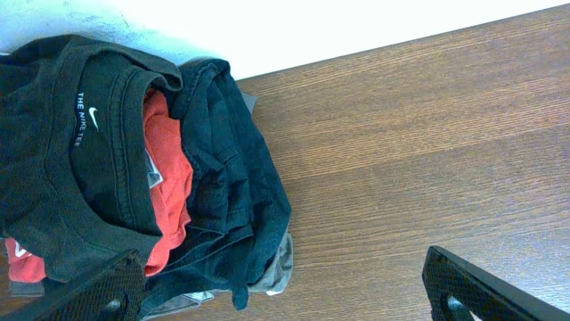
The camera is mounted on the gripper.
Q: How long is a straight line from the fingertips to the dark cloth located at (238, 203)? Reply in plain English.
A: The dark cloth located at (238, 203) is 19.8 centimeters away.
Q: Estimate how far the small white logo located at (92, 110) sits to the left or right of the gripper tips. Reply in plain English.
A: 15.0 centimeters to the left, more or less.
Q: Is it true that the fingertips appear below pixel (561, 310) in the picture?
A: No.
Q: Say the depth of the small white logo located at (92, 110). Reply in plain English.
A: Its depth is about 22.3 centimeters.
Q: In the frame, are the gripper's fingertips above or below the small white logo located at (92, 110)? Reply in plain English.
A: In the frame, the gripper's fingertips are below the small white logo located at (92, 110).
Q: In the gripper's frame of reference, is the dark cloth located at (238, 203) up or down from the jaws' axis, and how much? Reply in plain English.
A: The up/down move of the end effector in its own frame that lines it up with the dark cloth located at (238, 203) is 9.3 centimeters down.
